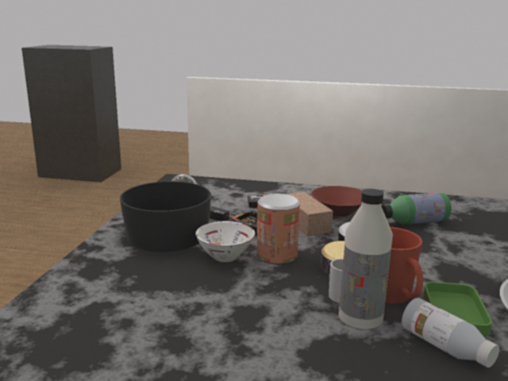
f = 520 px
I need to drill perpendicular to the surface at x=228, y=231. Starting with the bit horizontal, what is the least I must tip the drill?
29°

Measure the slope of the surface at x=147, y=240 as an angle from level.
82°

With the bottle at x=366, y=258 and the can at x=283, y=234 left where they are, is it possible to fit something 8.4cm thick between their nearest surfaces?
yes

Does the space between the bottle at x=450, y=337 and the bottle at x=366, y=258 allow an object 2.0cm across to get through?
yes

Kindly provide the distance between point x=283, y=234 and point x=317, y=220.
15.7cm

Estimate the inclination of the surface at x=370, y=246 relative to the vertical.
0°

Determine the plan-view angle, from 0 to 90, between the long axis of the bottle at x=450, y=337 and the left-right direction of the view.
53°

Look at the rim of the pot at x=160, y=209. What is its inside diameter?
16.8cm

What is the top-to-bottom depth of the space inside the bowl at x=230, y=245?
4.3cm

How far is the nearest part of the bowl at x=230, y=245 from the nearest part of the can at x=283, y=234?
0.5cm

